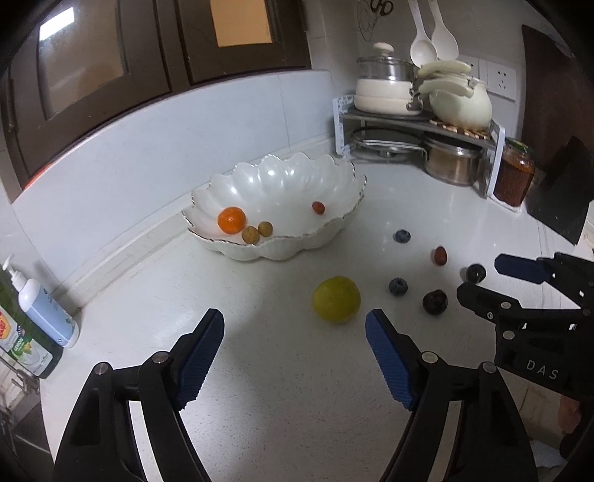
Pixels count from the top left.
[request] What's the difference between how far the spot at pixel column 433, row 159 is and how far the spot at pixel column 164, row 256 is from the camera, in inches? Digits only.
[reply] 2.4
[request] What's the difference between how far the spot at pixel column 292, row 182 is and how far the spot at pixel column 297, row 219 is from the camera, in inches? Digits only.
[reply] 2.7
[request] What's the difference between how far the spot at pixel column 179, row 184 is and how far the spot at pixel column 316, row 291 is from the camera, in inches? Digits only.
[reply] 6.1
